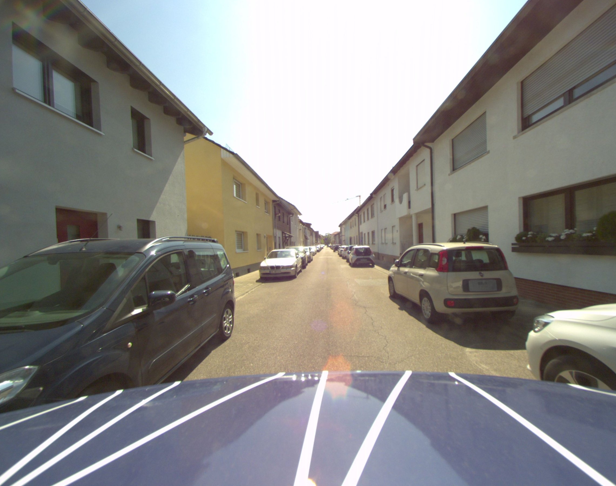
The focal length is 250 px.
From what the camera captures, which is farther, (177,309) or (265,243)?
(265,243)

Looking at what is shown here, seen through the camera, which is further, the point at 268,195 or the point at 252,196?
the point at 268,195

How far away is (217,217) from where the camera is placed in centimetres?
1138

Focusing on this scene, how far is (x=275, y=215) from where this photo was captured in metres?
22.0

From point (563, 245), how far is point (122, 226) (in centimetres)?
955

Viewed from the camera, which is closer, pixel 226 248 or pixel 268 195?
pixel 226 248

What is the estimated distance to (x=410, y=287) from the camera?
5.24 m

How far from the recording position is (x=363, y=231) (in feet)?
107

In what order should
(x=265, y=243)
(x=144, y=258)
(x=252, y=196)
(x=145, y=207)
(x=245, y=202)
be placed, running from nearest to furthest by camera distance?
(x=144, y=258), (x=145, y=207), (x=245, y=202), (x=252, y=196), (x=265, y=243)

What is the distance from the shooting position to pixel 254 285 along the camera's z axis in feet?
36.0

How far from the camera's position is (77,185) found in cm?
517

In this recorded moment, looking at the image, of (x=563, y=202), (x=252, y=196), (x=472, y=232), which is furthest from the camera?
(x=252, y=196)

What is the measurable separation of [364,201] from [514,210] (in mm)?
20410

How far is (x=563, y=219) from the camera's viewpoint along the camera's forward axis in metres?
5.13

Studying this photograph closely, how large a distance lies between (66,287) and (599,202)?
8770 millimetres

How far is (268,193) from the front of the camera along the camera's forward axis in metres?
18.7

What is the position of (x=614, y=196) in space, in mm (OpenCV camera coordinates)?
(5675, -859, 4149)

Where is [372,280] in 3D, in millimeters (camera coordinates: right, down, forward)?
(2938, 1694, 10822)

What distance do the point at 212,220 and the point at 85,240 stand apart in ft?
19.7

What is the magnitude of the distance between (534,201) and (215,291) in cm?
732

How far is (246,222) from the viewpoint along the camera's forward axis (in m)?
14.6

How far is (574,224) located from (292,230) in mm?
30648

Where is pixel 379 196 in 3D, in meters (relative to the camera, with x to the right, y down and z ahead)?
(6.64, -4.21, 22.17)
